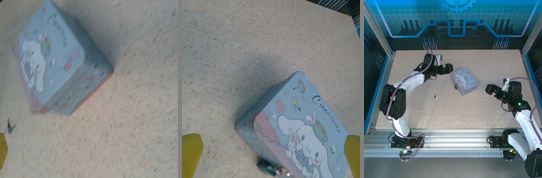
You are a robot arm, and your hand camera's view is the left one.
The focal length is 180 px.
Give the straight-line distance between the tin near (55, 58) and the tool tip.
7.6 inches

